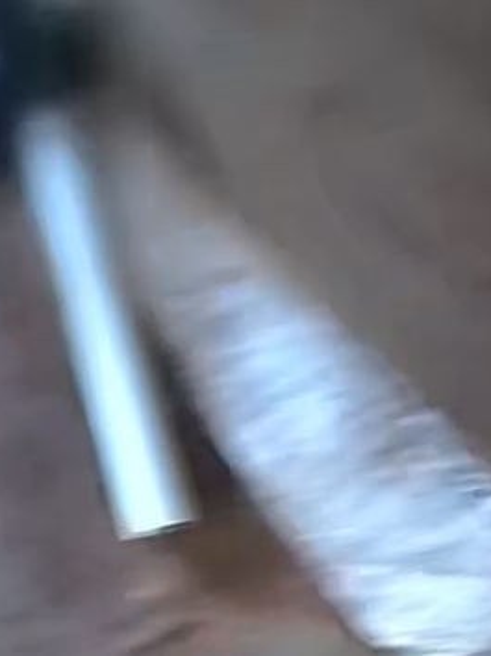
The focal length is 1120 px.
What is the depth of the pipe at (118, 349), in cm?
56.7
